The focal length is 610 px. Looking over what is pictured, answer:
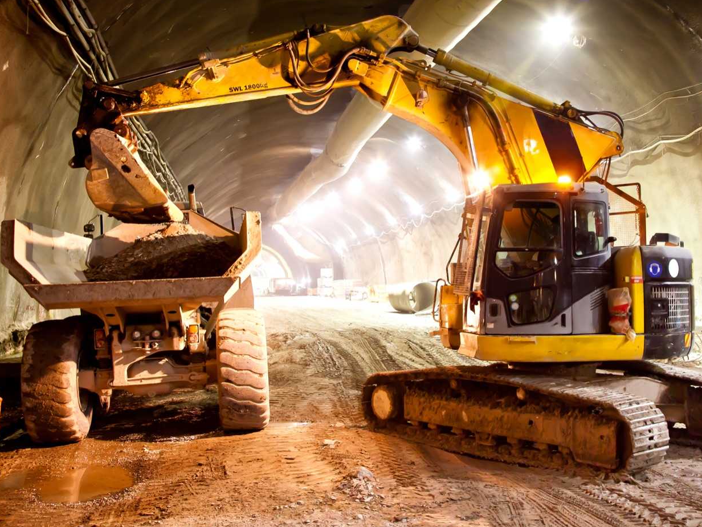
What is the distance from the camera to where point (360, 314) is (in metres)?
19.4

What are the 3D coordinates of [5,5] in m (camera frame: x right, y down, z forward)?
(-3.24, -2.43, 5.72)

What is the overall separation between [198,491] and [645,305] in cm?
364

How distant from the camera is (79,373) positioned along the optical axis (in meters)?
5.52

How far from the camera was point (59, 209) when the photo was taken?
9.56m

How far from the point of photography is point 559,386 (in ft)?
14.9

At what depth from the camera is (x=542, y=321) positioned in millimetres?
4871

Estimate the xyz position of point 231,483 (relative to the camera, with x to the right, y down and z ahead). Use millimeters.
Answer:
(-804, 1476, 4186)

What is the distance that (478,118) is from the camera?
226 inches

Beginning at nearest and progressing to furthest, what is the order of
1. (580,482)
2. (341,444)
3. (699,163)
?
(580,482) → (341,444) → (699,163)

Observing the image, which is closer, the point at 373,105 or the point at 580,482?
the point at 580,482

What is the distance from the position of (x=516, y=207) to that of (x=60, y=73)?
5591 mm

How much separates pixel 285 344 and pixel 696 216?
8183 mm

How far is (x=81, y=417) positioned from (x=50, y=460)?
1.83ft

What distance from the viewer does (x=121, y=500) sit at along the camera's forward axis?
3.95 metres

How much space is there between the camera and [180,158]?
46.2ft

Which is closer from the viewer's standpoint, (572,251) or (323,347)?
(572,251)

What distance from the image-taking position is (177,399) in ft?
24.6

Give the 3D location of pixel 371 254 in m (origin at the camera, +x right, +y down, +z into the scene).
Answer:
(1.02, -0.47, 29.01)

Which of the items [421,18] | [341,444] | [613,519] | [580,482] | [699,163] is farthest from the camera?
[699,163]

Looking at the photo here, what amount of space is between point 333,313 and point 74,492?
15822 mm

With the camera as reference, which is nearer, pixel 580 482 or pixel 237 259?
pixel 580 482

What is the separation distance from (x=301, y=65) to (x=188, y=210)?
2.09 metres
